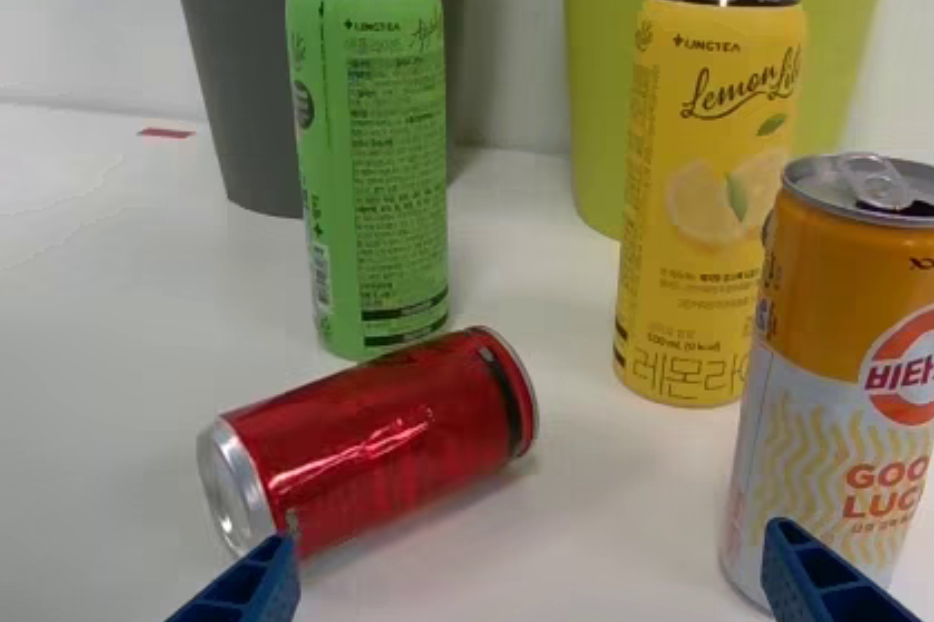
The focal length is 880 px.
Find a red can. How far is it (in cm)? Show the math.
Location: (339, 458)
Endpoints: (211, 505), (531, 389)
Size in pixels = sqrt((531 - 211)^2 + (505 - 389)^2) = 340 px
Actual size: about 10.9 cm
Depth = focal length * actual size / size in pixels = 880 * 10.9 / 340 = 28.2 cm
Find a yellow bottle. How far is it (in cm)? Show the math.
Location: (718, 61)
Endpoints: (631, 124), (790, 144)
Size in pixels = sqrt((790 - 631)^2 + (144 - 124)^2) = 160 px
Actual size: about 5.9 cm
Depth = focal length * actual size / size in pixels = 880 * 5.9 / 160 = 32.5 cm
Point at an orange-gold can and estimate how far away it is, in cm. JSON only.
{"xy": [863, 299], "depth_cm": 21.2}
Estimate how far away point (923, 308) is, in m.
0.211
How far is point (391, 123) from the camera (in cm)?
34.8
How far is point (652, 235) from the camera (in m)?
0.340
